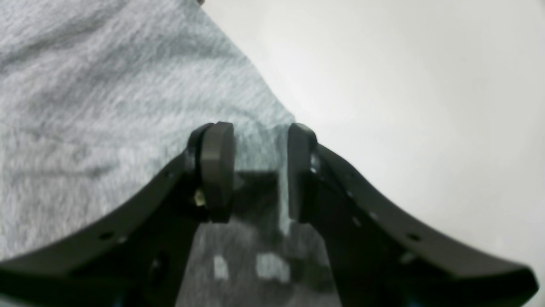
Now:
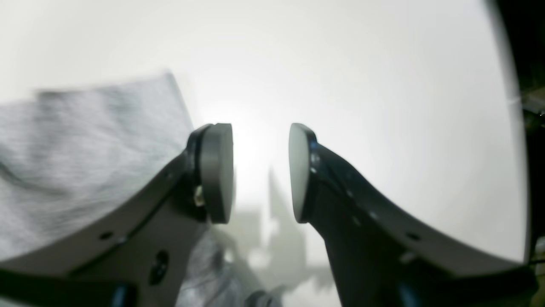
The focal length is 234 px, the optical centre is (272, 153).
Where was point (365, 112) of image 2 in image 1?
[518, 85]
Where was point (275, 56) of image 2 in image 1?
out of view
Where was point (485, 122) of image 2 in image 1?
out of view
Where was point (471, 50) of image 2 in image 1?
out of view
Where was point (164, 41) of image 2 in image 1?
out of view
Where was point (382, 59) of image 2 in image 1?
out of view
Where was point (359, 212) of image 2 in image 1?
on the gripper
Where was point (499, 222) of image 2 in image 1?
out of view
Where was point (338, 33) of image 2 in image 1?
out of view
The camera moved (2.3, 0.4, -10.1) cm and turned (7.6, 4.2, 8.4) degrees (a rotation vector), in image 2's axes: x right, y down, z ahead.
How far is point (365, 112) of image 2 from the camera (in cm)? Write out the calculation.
In image 1: (518, 85)
Lens distortion: small
Without the rotation = (518, 85) rotated by (-7.6, -4.2, -8.4) degrees = (468, 91)
Shift in x = 468 - 365 = 103 px
Pixels from centre = 468 - 272 = 196 px
Depth = (focal length · move right - pixels from centre · move ahead) / shift = (234 · 2.3 - 196 · (-10.1)) / 103 = (538.2 - (-1979.6)) / 103 = 2517.8 / 103 = 24.4 cm
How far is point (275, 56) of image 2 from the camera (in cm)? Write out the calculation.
In image 1: out of view, so can't triangulate
Depth by eye ≈ 23.8 cm
